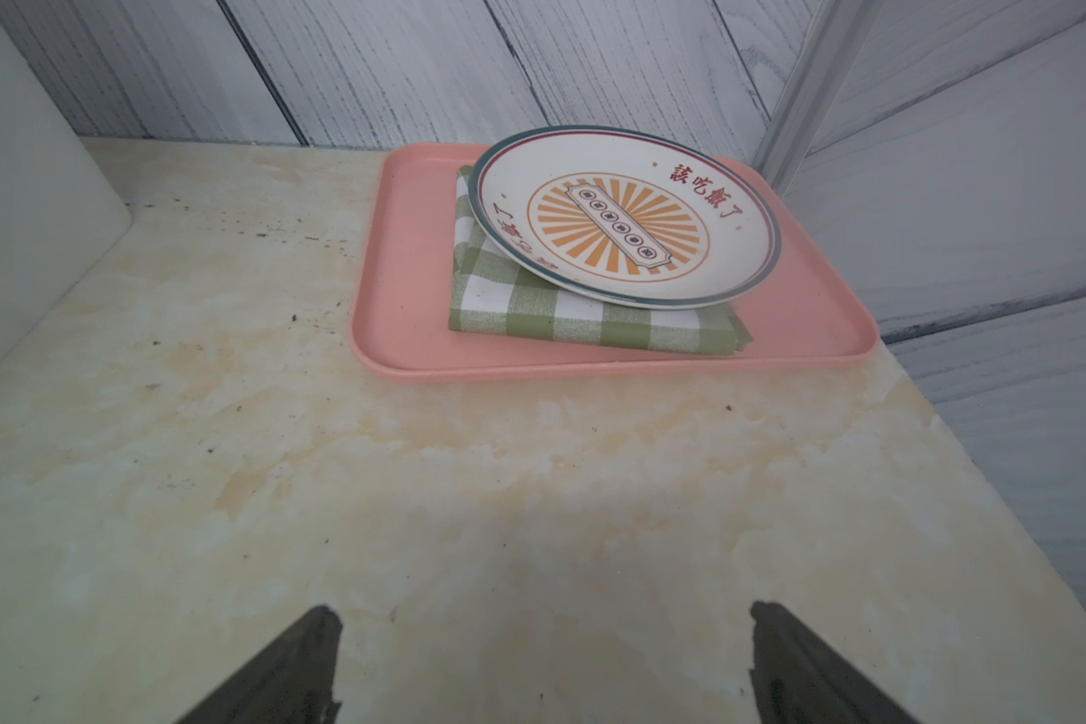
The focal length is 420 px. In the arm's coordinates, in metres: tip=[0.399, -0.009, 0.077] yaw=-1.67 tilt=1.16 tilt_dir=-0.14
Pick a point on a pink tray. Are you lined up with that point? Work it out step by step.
Pink tray: at (808, 322)
Going straight down, the gripper lands at: (544, 655)
Offset right in the picture ≈ 0.163 m
Offset up in the picture ≈ 0.167 m
Picture right, in the arm's axes = (cos(yaw), sin(yaw)) = (cos(-1.67), sin(-1.67)) = (-0.099, -0.995)
Picture up, in the arm's axes = (-sin(yaw), cos(yaw)) = (0.995, -0.099)
Move = offset right × picture right + offset up × picture up = 0.163 × (-0.099, -0.995) + 0.167 × (0.995, -0.099) = (0.150, -0.179) m
New position = tip + move = (0.399, -0.009) + (0.150, -0.179) = (0.549, -0.188) m
Length of the move = √(0.150² + (-0.179)²) = 0.234 m
Lined up (within 0.02 m)? 0.234 ≥ 0.02, so no
